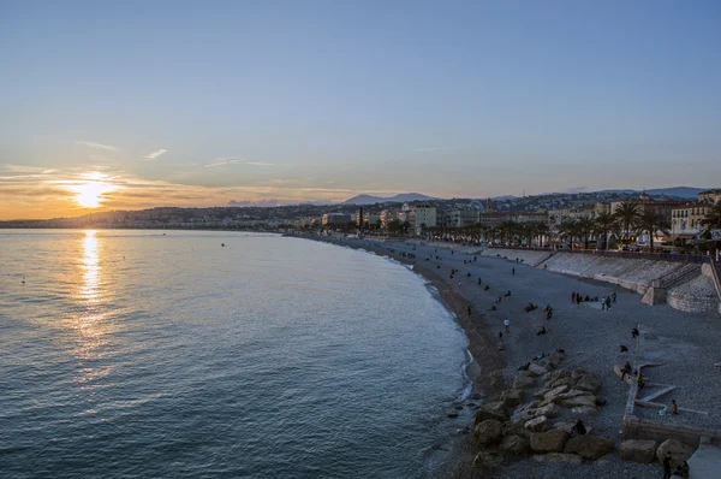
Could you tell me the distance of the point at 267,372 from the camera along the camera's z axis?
23.1 metres

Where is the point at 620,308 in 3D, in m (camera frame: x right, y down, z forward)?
(14.58, 3.87, 31.25)

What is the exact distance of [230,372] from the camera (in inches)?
912

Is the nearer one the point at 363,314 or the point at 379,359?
the point at 379,359

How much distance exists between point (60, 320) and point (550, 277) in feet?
129

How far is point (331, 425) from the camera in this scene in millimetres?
17578

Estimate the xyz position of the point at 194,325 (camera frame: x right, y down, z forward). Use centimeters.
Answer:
(-999, 516, 3347)

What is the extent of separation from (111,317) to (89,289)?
17.8m

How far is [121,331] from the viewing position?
3178 cm

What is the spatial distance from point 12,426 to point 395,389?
1268 cm

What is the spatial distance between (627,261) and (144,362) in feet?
121

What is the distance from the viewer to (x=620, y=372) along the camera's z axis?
60.9 ft

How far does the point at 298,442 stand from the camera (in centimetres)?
1638

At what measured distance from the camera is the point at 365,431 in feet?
56.2

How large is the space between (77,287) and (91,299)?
1022 centimetres

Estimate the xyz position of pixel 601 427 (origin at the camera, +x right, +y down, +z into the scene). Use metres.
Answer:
(6.29, 4.91, 14.55)

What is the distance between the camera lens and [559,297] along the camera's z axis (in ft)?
125

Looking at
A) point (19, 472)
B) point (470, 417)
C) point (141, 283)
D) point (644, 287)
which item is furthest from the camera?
point (141, 283)

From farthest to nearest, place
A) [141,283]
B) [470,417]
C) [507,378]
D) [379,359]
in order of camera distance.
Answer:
[141,283], [379,359], [507,378], [470,417]

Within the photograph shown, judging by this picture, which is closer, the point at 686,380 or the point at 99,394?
the point at 686,380

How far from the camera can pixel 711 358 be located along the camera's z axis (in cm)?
1917

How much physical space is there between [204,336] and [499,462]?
20063mm

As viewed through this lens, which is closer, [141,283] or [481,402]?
[481,402]
